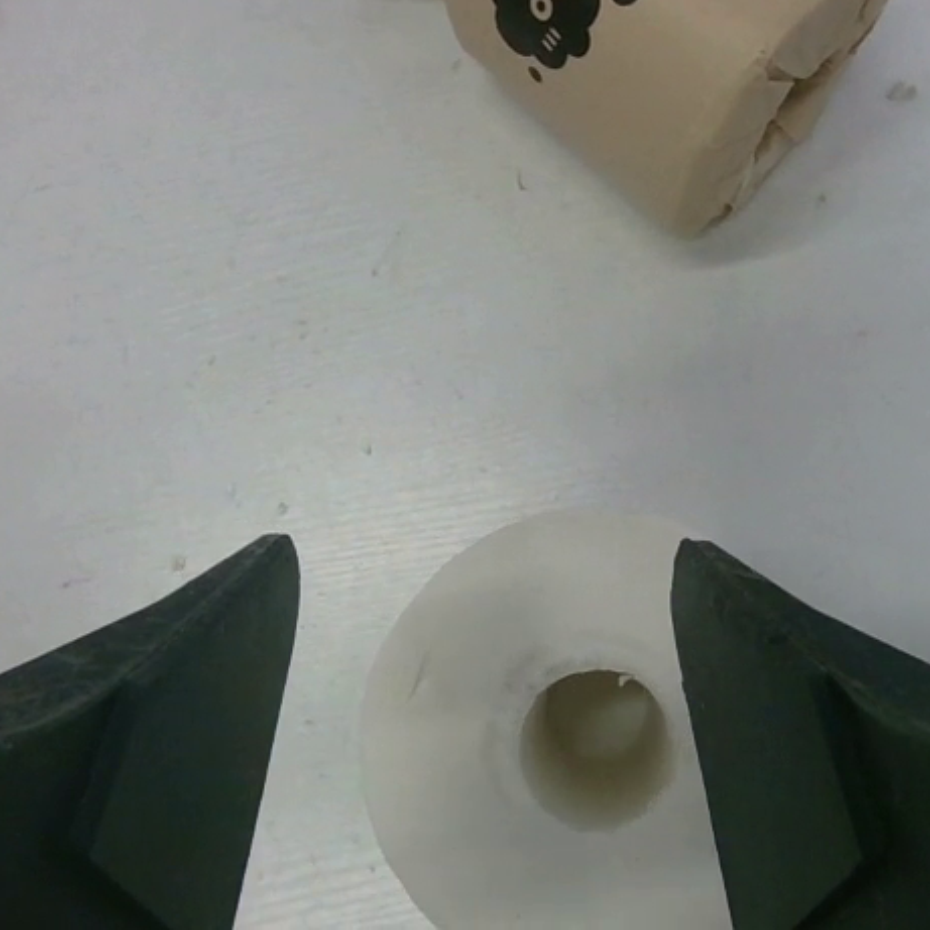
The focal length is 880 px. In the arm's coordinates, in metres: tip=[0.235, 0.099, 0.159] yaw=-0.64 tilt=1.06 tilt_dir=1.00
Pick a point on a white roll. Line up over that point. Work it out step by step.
White roll: at (533, 777)
Spot straight below the gripper: (514, 566)
Gap right in the picture ~ 0.004 m
Gap up in the picture ~ -0.048 m
Picture right, in the arm's axes = (cos(yaw), sin(yaw)) = (cos(-0.64), sin(-0.64)) = (0.802, -0.597)
Picture up, in the arm's axes = (-sin(yaw), cos(yaw)) = (0.597, 0.802)
Move = gap right * picture right + gap up * picture up = 0.004 * (0.802, -0.597) + (-0.048) * (0.597, 0.802) = (-0.025, -0.041) m
Goal = tip + move = (0.235, 0.099) + (-0.025, -0.041) = (0.210, 0.058) m
Length of the move = sqrt((-0.025)**2 + (-0.041)**2) = 0.048 m
Lined up already (within 0.02 m)? 0.048 >= 0.02, so no
